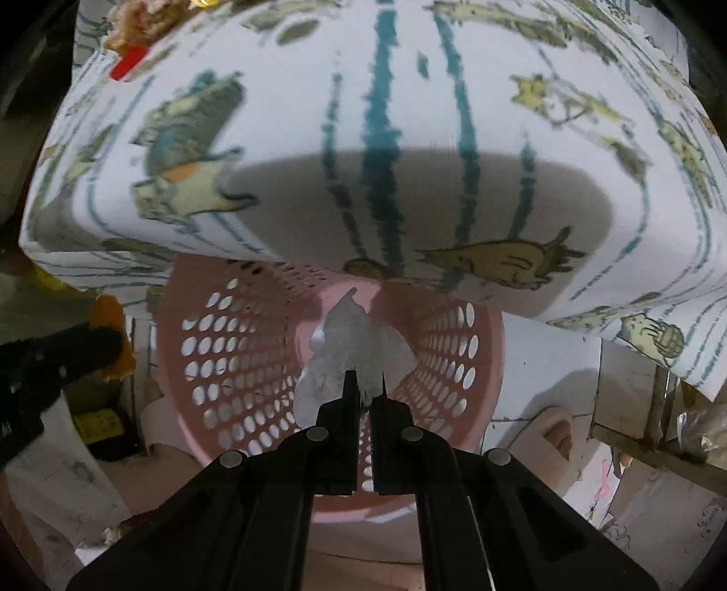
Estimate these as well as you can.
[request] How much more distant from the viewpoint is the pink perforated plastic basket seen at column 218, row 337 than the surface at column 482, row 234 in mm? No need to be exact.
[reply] Approx. 183 millimeters.
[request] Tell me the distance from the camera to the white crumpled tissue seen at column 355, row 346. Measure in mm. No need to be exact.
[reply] Approx. 130 millimeters.
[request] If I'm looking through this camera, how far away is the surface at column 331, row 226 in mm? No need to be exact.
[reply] Approx. 62 millimeters.
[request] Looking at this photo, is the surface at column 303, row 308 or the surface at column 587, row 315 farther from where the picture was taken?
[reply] The surface at column 303, row 308.
